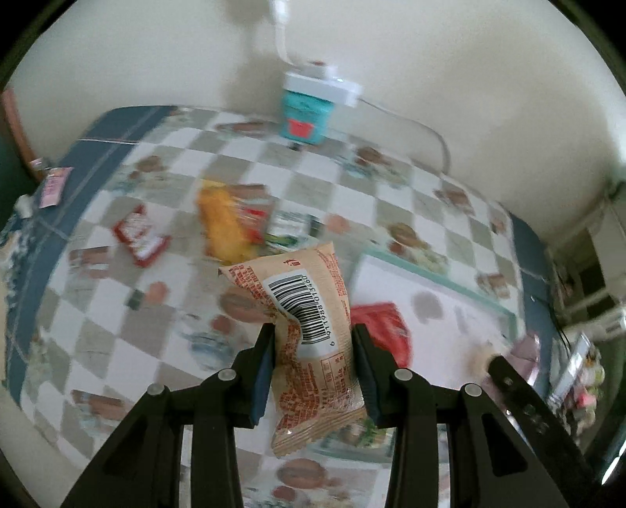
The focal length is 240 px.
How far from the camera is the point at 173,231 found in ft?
0.892

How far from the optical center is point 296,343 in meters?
0.098

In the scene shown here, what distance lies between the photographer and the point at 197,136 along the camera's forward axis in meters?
0.353

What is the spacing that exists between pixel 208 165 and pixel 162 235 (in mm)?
136

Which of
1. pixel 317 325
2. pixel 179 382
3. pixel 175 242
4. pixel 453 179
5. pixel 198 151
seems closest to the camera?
pixel 317 325

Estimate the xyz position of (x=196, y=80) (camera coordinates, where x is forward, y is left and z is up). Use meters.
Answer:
(0.339, 0.237, 0.389)

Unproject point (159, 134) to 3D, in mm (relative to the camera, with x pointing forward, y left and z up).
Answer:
(343, 296, 260)

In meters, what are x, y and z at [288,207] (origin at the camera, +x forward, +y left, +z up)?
(0.317, 0.031, 0.083)

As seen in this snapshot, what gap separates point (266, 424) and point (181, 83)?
61.6 centimetres

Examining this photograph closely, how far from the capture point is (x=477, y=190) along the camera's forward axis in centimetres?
43.0

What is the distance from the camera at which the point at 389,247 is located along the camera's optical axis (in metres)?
0.321

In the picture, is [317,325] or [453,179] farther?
[453,179]

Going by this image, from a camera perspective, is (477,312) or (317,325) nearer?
(317,325)

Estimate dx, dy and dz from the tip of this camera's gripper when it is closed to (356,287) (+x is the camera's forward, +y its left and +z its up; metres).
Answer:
(0.152, -0.053, 0.012)

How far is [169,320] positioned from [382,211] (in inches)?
12.62

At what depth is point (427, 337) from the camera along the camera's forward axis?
0.893ft

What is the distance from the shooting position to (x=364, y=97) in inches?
13.36

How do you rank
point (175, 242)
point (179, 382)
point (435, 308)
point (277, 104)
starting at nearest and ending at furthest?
point (179, 382) → point (175, 242) → point (435, 308) → point (277, 104)

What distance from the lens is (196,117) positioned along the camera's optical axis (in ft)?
1.228

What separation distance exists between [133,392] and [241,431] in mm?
128

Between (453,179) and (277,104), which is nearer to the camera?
(277,104)

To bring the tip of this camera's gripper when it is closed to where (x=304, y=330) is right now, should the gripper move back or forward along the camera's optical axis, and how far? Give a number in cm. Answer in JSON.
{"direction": "back", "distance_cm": 3.4}

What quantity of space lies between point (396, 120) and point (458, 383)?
17.54 inches

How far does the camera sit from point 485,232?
1.263ft

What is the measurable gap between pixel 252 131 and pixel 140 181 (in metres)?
0.217

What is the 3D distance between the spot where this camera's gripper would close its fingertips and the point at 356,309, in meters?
0.116

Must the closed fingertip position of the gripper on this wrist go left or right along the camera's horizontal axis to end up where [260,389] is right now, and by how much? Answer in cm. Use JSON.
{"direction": "left", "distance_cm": 1.8}
